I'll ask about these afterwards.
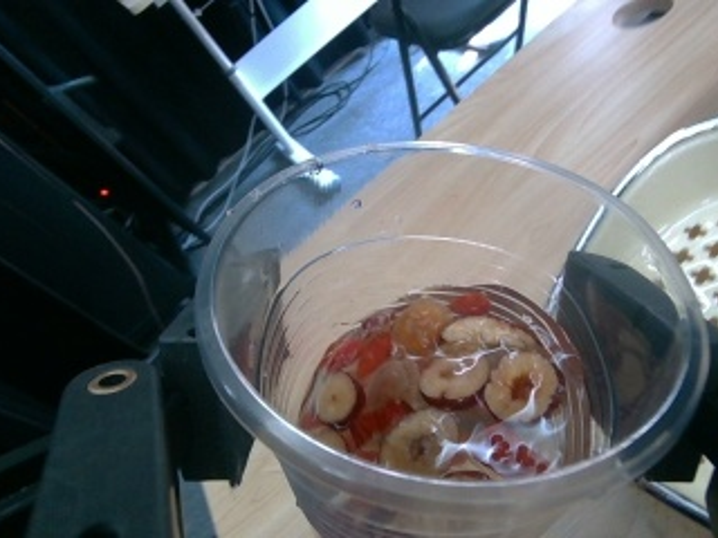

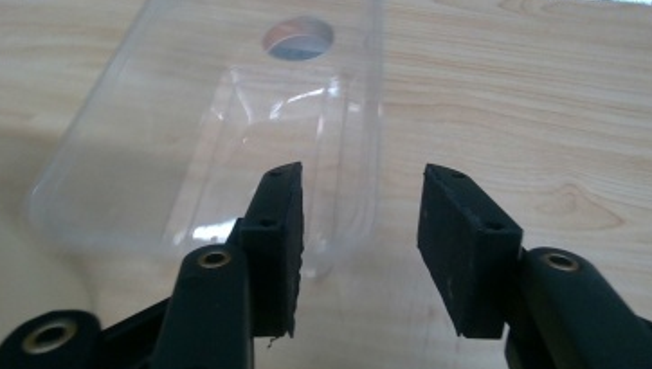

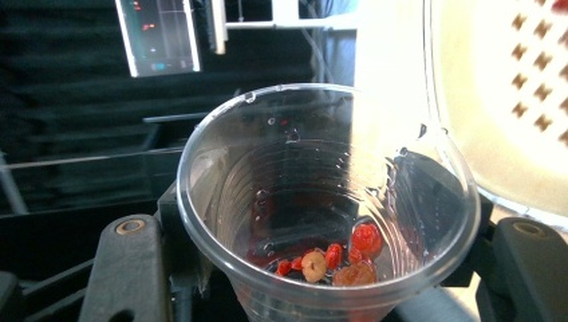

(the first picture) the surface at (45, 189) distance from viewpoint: 1.12 m
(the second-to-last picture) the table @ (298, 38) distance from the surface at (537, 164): 0.17 m
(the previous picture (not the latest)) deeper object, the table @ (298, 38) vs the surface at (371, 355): The table @ (298, 38)
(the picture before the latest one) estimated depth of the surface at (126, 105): 0.24 m
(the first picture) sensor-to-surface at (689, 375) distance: 0.07 m
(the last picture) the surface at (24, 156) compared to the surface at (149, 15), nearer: The surface at (149, 15)
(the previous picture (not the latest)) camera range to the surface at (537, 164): 0.20 m
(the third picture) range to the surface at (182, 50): 1.64 m
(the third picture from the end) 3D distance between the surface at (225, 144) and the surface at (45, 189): 1.06 m
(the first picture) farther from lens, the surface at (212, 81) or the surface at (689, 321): The surface at (212, 81)
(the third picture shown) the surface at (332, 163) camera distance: 0.14 m
